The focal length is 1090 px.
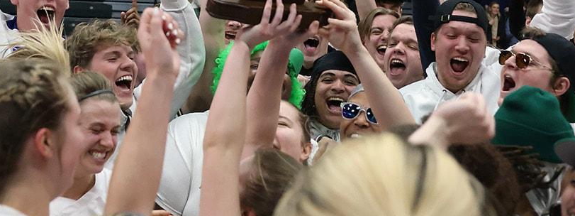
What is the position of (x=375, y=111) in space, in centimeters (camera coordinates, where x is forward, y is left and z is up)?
(316, -25, -1)

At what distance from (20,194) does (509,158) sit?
4.75 ft

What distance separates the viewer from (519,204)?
9.99ft

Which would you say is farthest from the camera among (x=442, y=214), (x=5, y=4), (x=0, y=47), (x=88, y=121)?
(x=5, y=4)

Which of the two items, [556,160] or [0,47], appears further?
[0,47]

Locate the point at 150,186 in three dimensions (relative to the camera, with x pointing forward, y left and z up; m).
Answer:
(2.49, 0.32, -0.18)

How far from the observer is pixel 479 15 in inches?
187

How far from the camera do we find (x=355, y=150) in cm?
162

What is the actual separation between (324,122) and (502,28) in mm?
11180

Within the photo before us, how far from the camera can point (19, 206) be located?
7.02 feet

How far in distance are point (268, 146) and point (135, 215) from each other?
4.31 feet

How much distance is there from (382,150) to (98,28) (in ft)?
9.24

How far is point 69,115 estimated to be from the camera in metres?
2.24

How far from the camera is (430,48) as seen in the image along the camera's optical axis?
16.5ft

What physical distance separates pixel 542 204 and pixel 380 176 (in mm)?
1916

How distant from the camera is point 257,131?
3.20m

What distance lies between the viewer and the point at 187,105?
4890mm

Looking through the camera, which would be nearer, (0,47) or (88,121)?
(88,121)

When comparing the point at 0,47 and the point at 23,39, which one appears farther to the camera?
the point at 0,47

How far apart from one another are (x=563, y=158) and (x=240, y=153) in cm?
84

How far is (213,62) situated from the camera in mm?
4964

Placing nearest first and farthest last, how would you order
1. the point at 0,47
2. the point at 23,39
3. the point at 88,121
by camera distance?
the point at 88,121 < the point at 23,39 < the point at 0,47

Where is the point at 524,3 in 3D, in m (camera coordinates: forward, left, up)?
(17.92, -3.82, 1.68)
